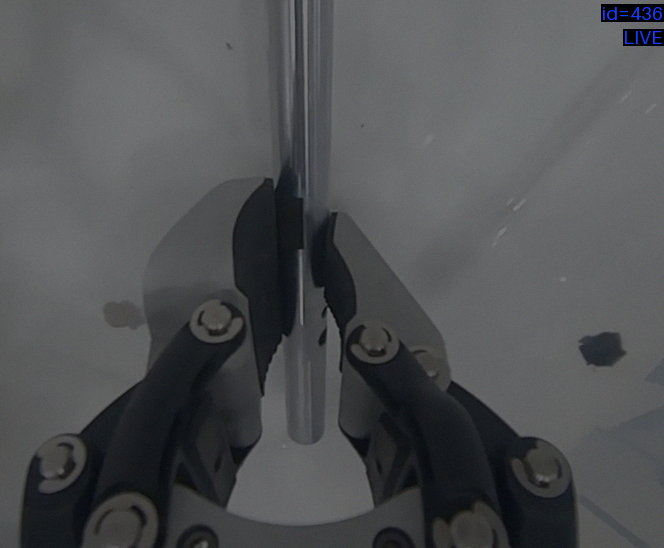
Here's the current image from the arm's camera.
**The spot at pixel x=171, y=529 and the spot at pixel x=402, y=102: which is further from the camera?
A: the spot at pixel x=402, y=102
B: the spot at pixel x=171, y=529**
A

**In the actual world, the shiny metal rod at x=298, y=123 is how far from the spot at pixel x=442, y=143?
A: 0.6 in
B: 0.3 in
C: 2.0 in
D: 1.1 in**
C

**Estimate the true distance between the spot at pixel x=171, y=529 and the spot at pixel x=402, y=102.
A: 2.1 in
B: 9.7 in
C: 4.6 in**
C

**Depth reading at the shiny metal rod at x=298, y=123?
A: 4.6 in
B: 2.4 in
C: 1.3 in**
A

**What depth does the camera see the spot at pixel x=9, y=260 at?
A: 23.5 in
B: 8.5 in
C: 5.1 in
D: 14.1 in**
C

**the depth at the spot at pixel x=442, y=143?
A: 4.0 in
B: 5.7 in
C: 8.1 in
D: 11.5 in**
B

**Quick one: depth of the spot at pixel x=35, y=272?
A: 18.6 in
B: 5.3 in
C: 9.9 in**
B

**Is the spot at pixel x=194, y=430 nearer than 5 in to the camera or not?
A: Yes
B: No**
A

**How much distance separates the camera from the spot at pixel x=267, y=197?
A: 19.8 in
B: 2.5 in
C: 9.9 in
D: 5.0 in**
D

